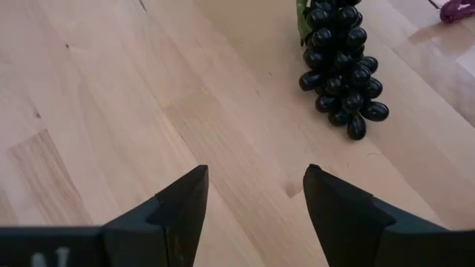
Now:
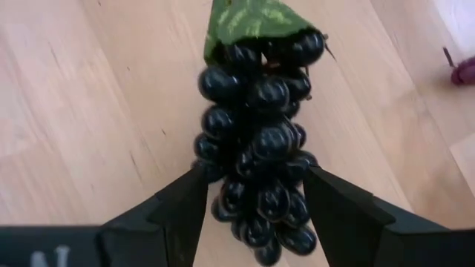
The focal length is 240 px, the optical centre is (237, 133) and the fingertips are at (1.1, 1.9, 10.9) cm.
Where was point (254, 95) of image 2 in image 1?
[341, 16]
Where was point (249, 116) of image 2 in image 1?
[338, 26]
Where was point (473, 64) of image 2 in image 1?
[451, 3]
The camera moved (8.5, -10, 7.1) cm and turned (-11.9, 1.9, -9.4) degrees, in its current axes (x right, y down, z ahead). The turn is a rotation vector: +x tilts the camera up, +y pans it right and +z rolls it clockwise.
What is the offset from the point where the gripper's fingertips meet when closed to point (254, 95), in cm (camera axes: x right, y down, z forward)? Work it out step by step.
Same point in image 1: (341, 16)
Lens distortion: small
Without the rotation = (341, 16) rotated by (11.9, -1.9, 9.4) degrees = (368, -29)
Shift in y = -29 - 95 = -124 px
Pixels from centre = -29 - 133 = -162 px
Depth = (focal length · move down - pixels from centre · move ahead) / shift = (240 · (-10) - (-162) · 7.1) / (-124) = (-2400 - (-1150.2)) / (-124) = -1249.8 / (-124) = 10.1 cm
Right of the camera = (x - centre x) · depth / focal length = (254 - 237) · 10.1 / 240 = 0.7 cm
Down from the camera = (y - centre y) · depth / focal length = (95 - 133) · 10.1 / 240 = -1.6 cm
Offset = (right, down, depth) - fingertips = (0.7, -1.6, 10.1) - (1.1, 1.9, 10.9) = (-0.4, -3.5, -0.8) cm
Would the fingertips close on that exact spot? no
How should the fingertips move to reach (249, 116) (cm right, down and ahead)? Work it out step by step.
Same point in image 1: (338, 26)
Lens distortion: small
Without the rotation = (338, 26) rotated by (11.9, -1.9, 9.4) degrees = (362, -18)
Shift in y = -18 - 116 = -134 px
Pixels from centre = -18 - 133 = -151 px
Depth = (focal length · move down - pixels from centre · move ahead) / shift = (240 · (-10) - (-151) · 7.1) / (-134) = (-2400 - (-1072.1)) / (-134) = -1327.9 / (-134) = 9.9 cm
Right of the camera = (x - centre x) · depth / focal length = (249 - 237) · 9.9 / 240 = 0.5 cm
Down from the camera = (y - centre y) · depth / focal length = (116 - 133) · 9.9 / 240 = -0.7 cm
Offset = (right, down, depth) - fingertips = (0.5, -0.7, 9.9) - (1.1, 1.9, 10.9) = (-0.6, -2.6, -1.0) cm
Would the fingertips close on that exact spot? no
